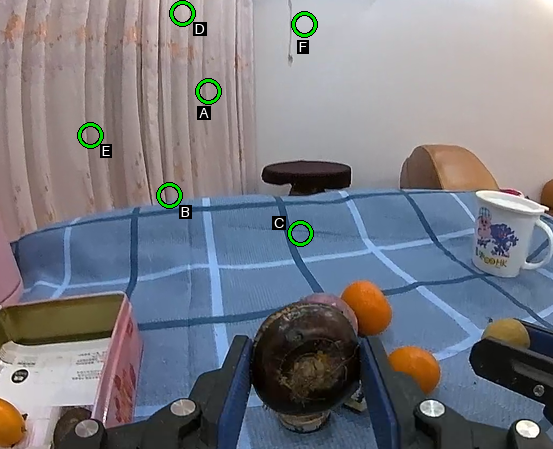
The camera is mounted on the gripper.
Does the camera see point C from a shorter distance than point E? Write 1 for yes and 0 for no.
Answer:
1
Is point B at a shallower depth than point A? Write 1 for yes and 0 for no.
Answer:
1
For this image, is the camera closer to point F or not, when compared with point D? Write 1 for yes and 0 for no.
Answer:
0
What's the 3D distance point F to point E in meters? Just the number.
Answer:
1.9
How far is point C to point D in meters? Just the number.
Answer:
1.7
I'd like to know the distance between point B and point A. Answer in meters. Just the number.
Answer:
0.8
